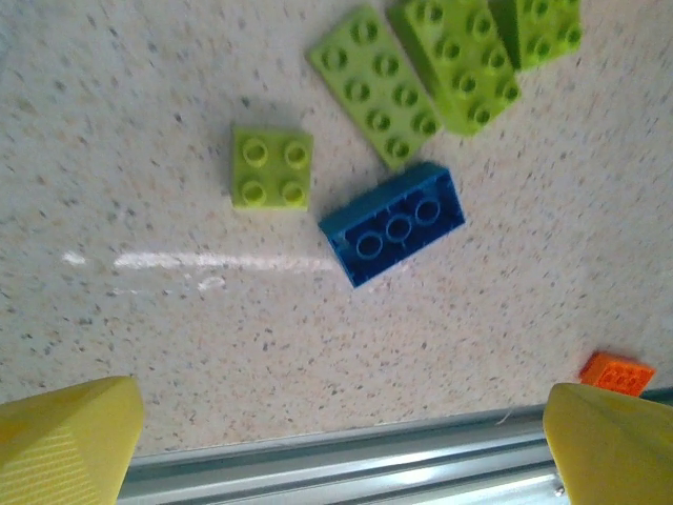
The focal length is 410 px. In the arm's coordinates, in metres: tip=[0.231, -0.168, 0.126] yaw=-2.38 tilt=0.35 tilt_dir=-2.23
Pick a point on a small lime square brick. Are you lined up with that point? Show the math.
Small lime square brick: at (271, 168)
Going straight down, the gripper lands at: (259, 230)
Gap right in the image ≈ 0.005 m
Gap up in the image ≈ 0.033 m
Image right, in the arm's axes = (cos(yaw), sin(yaw)) = (cos(-2.38), sin(-2.38)) = (-0.724, -0.690)
Image up, in the arm's axes = (-sin(yaw), cos(yaw)) = (0.690, -0.724)
Move = gap right × image right + gap up × image up = 0.005 × (-0.724, -0.690) + 0.033 × (0.690, -0.724) = (0.019, -0.027) m
New position = tip + move = (0.231, -0.168) + (0.019, -0.027) = (0.250, -0.195) m
Distance to move = √(0.019² + (-0.027)²) = 0.033 m
Lined up (within 0.02 m)? 0.033 ≥ 0.02, so no
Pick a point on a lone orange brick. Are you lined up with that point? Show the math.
Lone orange brick: at (617, 374)
Going straight down, the gripper lands at: (259, 230)
Gap right in the image ≈ 0.263 m
Gap up in the image ≈ -0.147 m
Image right, in the arm's axes = (cos(yaw), sin(yaw)) = (cos(-2.38), sin(-2.38)) = (-0.724, -0.690)
Image up, in the arm's axes = (-sin(yaw), cos(yaw)) = (0.690, -0.724)
Move = gap right × image right + gap up × image up = 0.263 × (-0.724, -0.690) + (-0.147) × (0.690, -0.724) = (-0.292, -0.075) m
New position = tip + move = (0.231, -0.168) + (-0.292, -0.075) = (-0.061, -0.243) m
Distance to move = √((-0.292)² + (-0.075)²) = 0.301 m
Lined up (within 0.02 m)? 0.301 ≥ 0.02, so no
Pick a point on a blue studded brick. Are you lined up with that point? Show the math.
Blue studded brick: at (391, 223)
Going straight down, the gripper lands at: (259, 230)
Gap right in the image ≈ 0.062 m
Gap up in the image ≈ 0.001 m
Image right, in the arm's axes = (cos(yaw), sin(yaw)) = (cos(-2.38), sin(-2.38)) = (-0.724, -0.690)
Image up, in the arm's axes = (-sin(yaw), cos(yaw)) = (0.690, -0.724)
Move = gap right × image right + gap up × image up = 0.062 × (-0.724, -0.690) + 0.001 × (0.690, -0.724) = (-0.044, -0.044) m
New position = tip + move = (0.231, -0.168) + (-0.044, -0.044) = (0.187, -0.212) m
Distance to move = √((-0.044)² + (-0.044)²) = 0.062 m
Lined up (within 0.02 m)? 0.062 ≥ 0.02, so no
